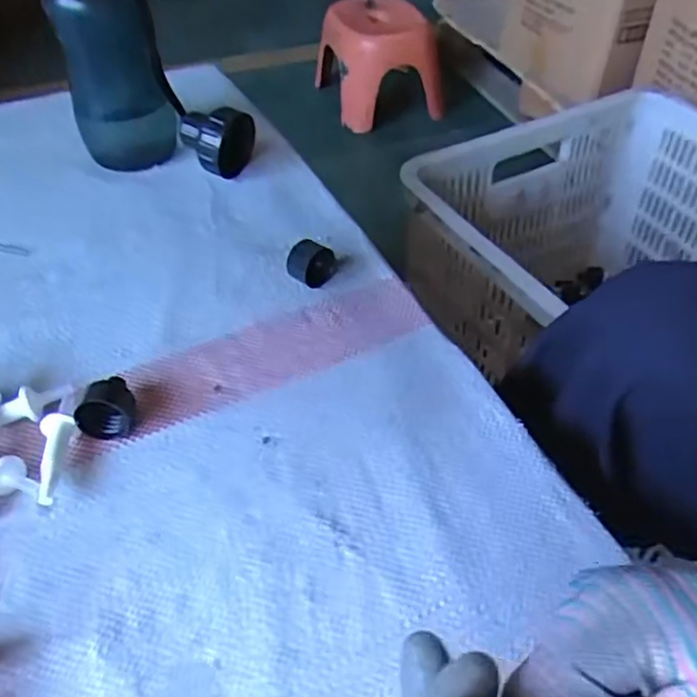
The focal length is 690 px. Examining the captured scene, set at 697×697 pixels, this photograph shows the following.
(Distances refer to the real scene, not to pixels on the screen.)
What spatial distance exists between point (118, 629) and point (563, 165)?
906 millimetres

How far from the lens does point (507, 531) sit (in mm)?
362

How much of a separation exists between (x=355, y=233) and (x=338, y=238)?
0.67 inches

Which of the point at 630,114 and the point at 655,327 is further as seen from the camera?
the point at 630,114

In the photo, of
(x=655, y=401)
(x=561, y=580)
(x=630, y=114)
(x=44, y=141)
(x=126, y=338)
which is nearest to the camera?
(x=561, y=580)

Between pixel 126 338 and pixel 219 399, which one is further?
pixel 126 338

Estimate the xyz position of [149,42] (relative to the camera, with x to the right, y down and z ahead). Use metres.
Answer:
(-0.167, -0.256, 0.579)

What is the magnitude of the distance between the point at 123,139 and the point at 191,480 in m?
0.367

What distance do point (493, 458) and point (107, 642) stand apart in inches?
8.78

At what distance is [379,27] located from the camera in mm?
1832

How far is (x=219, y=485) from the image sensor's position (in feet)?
1.267

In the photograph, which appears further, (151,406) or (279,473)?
(151,406)

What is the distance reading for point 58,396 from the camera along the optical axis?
0.424 meters

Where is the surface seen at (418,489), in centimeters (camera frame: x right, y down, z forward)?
(3.9, 7.8, 38.2)

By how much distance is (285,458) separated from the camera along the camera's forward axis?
1.309 ft

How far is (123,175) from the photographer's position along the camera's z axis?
0.640m

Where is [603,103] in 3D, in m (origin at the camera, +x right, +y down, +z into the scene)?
(0.369, -0.355, 1.005)

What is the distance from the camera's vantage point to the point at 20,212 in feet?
1.934

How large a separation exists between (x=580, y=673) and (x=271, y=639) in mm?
167

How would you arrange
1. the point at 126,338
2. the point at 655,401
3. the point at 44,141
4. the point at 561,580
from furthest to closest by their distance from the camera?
the point at 44,141 → the point at 126,338 → the point at 655,401 → the point at 561,580

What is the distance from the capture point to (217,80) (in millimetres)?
782

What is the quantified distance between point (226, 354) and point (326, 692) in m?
0.223

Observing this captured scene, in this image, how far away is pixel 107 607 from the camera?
34.1cm
